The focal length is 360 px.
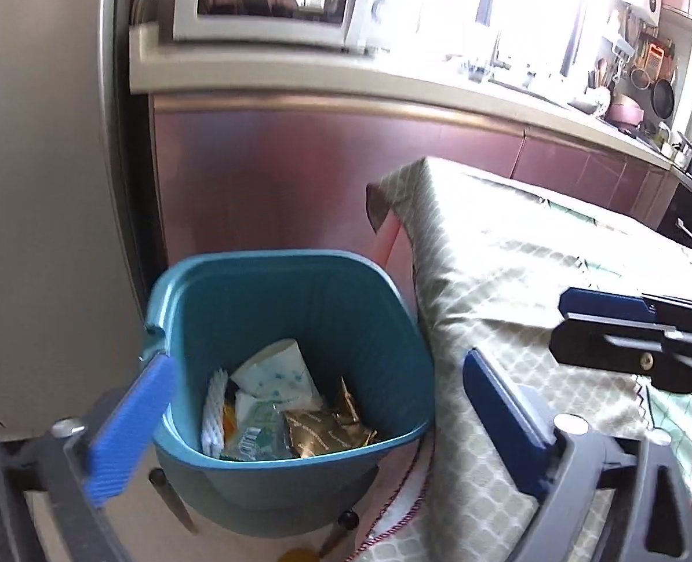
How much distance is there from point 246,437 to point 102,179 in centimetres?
32.2

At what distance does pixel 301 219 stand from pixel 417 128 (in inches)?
9.96

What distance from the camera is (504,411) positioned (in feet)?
0.276

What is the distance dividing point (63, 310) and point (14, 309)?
0.093 metres

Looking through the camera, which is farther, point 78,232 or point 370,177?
point 370,177

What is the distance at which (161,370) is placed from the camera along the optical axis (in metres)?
0.096

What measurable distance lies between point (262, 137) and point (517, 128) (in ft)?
1.727

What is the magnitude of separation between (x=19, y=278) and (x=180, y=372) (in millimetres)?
346

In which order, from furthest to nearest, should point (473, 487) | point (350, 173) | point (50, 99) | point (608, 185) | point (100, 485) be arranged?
1. point (608, 185)
2. point (350, 173)
3. point (50, 99)
4. point (473, 487)
5. point (100, 485)

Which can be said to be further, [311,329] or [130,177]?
[130,177]

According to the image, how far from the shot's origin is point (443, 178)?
1.228 feet

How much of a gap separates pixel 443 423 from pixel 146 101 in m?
0.497

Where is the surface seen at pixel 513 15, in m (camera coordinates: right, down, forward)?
(0.780, -1.138, 1.123)

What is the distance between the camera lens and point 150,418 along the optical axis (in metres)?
0.086

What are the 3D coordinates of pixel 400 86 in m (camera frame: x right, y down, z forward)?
(0.090, -0.300, 0.492)

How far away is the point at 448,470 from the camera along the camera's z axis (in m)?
0.146

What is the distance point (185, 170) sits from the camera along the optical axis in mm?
457

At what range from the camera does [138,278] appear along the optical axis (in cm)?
47.1

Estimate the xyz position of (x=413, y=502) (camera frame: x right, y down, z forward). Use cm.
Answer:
(3.9, 12.1, 16.5)

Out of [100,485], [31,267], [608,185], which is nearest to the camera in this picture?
[100,485]

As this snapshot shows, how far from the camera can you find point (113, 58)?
291mm

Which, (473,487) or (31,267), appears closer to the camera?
(473,487)

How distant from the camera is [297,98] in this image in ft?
1.474
